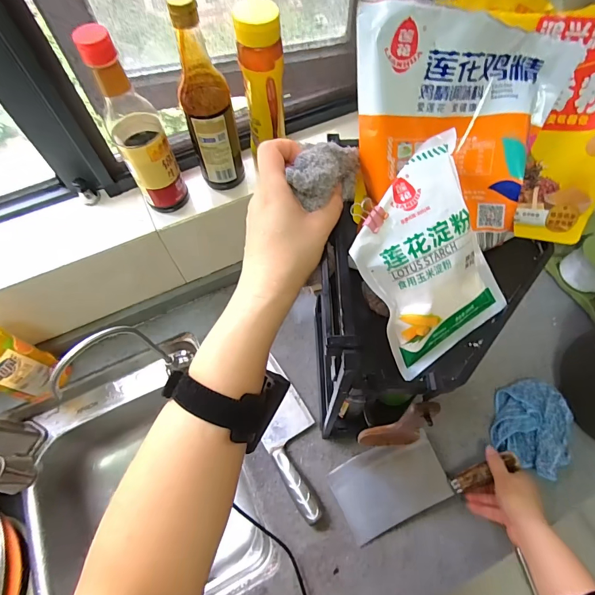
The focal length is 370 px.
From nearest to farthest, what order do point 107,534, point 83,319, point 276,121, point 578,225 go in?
point 107,534
point 578,225
point 276,121
point 83,319

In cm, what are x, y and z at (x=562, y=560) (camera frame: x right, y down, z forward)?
(28.2, 28.0, 39.2)

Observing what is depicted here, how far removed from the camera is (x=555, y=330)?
671 millimetres

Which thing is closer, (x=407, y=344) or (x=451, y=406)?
(x=407, y=344)

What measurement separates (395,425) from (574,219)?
30.7 cm

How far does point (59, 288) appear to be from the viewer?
0.592m

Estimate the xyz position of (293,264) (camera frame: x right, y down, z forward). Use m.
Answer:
(-0.003, -0.025, 0.277)

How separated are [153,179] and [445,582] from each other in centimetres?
68.4

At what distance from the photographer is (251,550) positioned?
56.6 centimetres

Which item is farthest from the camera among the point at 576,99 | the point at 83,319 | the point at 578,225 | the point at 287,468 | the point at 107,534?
the point at 83,319

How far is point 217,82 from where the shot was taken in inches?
18.06

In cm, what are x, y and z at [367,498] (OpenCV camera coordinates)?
(10.6, 30.0, 55.1)

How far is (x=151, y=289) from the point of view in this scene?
0.748m

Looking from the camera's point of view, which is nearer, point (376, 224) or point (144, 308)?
point (376, 224)

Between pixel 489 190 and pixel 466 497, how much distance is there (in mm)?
455

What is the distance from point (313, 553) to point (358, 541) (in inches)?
2.65

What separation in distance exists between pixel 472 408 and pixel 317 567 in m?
0.337

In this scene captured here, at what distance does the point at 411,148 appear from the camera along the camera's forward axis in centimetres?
30.1

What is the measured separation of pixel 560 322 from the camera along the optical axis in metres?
0.677

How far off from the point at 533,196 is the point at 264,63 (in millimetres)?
340

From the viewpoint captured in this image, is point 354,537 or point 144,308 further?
point 144,308

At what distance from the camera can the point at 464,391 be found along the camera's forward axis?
0.616 meters

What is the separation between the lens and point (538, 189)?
0.345 meters
